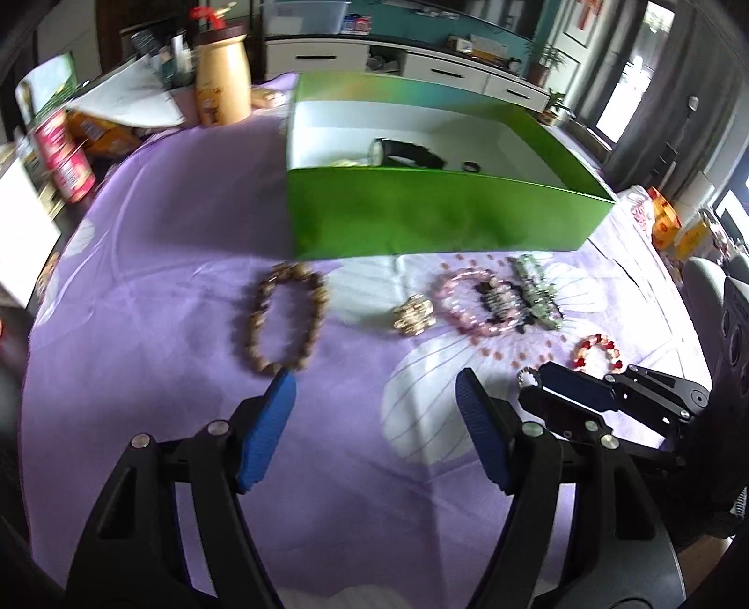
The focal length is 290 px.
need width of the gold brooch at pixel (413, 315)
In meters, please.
Probably around 0.03 meters.
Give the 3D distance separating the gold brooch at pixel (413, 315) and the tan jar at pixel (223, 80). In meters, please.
I'd say 0.35 meters.
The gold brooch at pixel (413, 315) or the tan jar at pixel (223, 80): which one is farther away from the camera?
The tan jar sits farther back.
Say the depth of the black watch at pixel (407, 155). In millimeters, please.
The depth is 267 millimeters.
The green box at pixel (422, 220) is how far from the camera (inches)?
The camera is 7 inches from the green box at pixel (422, 220).
